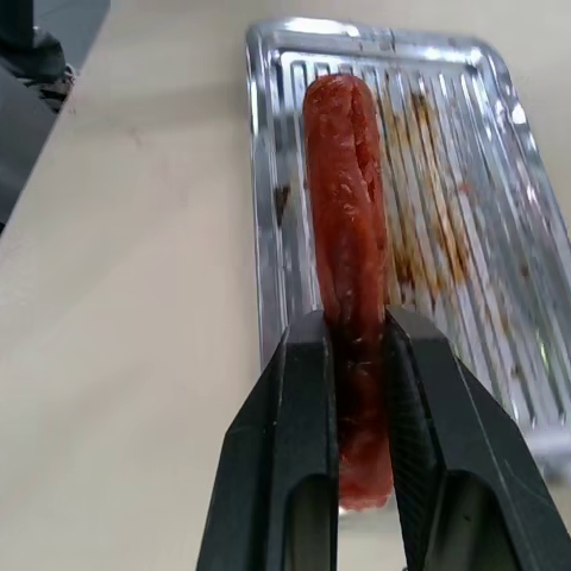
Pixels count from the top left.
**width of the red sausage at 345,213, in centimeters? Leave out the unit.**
1.2

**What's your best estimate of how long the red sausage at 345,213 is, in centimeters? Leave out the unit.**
9.2

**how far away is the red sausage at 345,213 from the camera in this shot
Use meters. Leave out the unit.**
0.089

